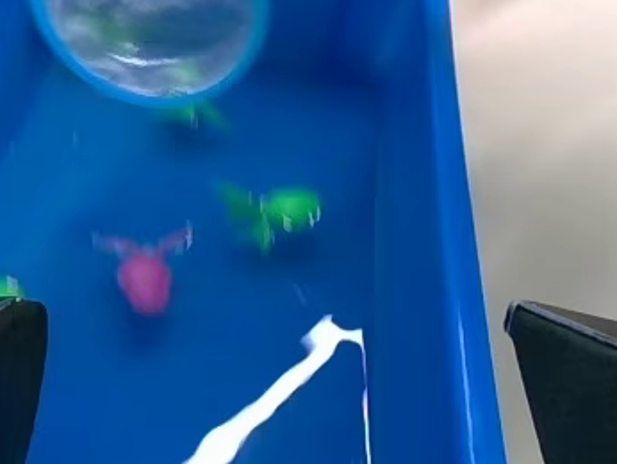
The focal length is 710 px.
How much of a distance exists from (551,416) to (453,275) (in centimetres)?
10.7

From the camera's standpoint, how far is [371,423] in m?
0.222

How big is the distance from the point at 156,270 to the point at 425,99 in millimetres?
116

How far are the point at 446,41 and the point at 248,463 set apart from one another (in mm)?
181

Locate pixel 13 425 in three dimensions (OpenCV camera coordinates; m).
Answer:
(-0.036, 0.023, 0.080)

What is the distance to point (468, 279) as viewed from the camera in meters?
0.197

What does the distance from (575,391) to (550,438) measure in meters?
0.010

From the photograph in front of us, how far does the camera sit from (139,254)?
0.249 m

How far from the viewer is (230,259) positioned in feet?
0.842

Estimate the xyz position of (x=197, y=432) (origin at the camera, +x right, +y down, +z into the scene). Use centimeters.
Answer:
(-3.4, 6.2, 20.9)

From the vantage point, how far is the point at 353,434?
0.219 m

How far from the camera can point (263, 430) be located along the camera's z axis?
214mm

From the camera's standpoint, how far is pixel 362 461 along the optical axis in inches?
8.41

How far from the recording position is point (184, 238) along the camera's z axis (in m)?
0.259

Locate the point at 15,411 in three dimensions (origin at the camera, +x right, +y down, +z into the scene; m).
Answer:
(-0.036, 0.022, 0.081)

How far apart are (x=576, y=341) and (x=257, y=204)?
0.195 m

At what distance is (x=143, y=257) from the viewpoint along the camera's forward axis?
0.245m
